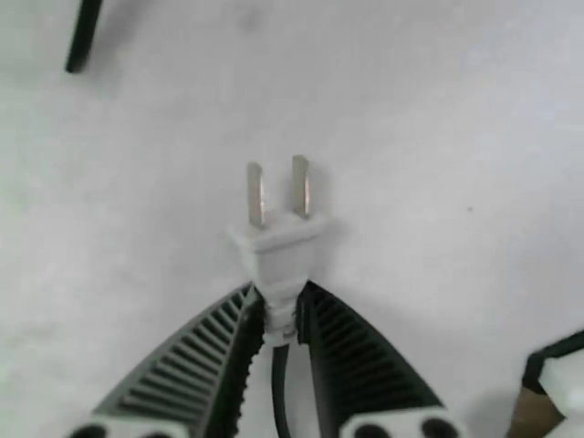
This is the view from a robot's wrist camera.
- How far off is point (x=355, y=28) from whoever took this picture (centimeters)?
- That's 9.9 centimeters.
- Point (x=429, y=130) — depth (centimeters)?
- Somewhere near 10.8 centimeters.
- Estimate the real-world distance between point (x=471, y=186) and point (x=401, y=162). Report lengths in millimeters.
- Around 20 millimeters, point to point.
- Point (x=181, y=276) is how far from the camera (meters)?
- Somewhere near 0.127 meters.
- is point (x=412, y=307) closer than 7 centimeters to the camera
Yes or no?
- No
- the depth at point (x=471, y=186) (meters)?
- I'd say 0.113 meters.
